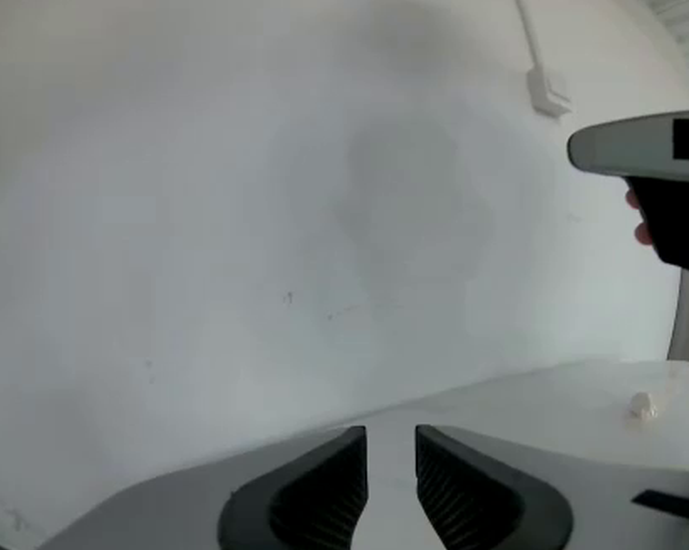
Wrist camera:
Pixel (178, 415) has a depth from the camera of 375 millimetres.
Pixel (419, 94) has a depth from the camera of 356 millimetres.
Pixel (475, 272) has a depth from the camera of 403 millimetres.
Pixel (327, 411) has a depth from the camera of 402 millimetres.
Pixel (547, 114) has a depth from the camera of 380 millimetres.
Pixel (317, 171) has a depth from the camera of 358 millimetres.
